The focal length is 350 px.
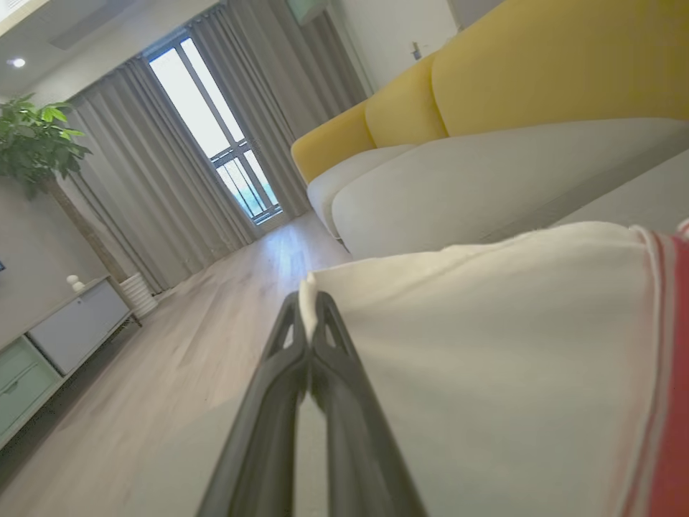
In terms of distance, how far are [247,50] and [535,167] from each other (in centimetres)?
342.8

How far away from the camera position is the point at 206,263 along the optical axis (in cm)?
373.0

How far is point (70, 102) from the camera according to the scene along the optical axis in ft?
10.164

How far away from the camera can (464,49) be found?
1.239 meters

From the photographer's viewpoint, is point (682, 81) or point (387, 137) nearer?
point (682, 81)

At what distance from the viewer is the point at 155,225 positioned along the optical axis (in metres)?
3.531

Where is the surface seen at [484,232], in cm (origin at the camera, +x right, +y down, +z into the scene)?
(22.0, -4.1, 58.0)

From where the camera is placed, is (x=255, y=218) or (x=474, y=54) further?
(x=255, y=218)

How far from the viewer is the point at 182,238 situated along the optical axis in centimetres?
362.1

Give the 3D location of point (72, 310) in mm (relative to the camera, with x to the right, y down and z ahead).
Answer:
(-1723, 328, 2019)

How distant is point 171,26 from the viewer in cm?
304.3

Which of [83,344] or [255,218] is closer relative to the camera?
[83,344]

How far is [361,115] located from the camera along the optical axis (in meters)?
2.674

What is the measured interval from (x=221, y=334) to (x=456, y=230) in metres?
1.423

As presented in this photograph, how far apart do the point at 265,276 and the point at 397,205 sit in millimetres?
1551

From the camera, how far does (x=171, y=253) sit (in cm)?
362.9

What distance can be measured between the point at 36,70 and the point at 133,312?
7.749ft

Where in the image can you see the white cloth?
(479, 360)
